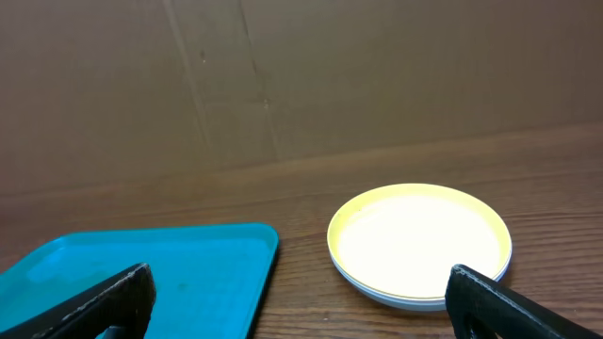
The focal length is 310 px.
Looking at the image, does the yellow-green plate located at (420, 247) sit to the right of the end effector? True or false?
true

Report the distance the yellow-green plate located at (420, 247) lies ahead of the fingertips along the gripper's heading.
0.202 m

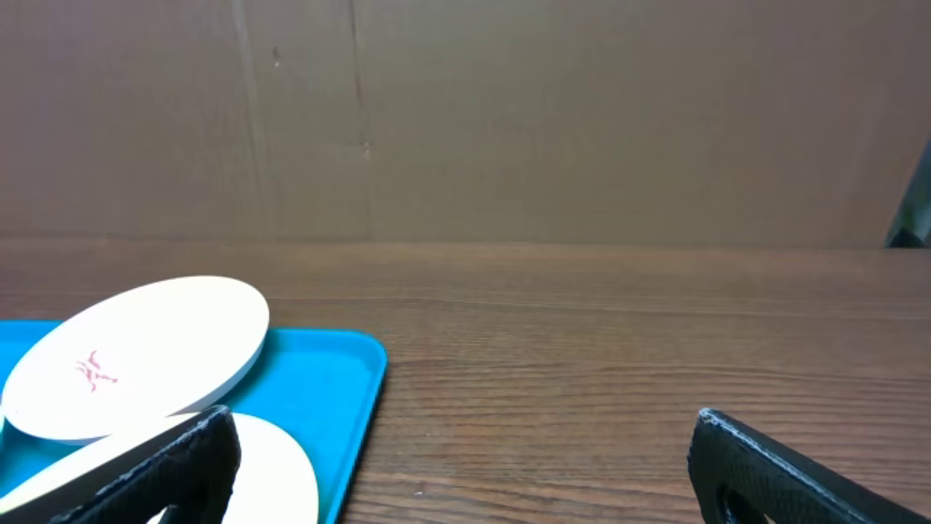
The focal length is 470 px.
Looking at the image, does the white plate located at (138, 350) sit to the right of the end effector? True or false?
false

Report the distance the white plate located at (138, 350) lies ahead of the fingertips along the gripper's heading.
0.260 m

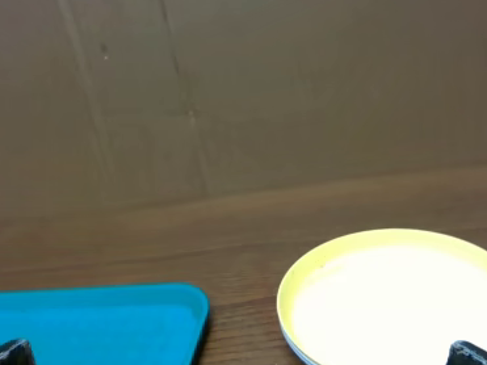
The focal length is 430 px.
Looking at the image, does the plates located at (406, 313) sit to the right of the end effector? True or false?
true

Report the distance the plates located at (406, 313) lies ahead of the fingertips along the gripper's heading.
0.208 m

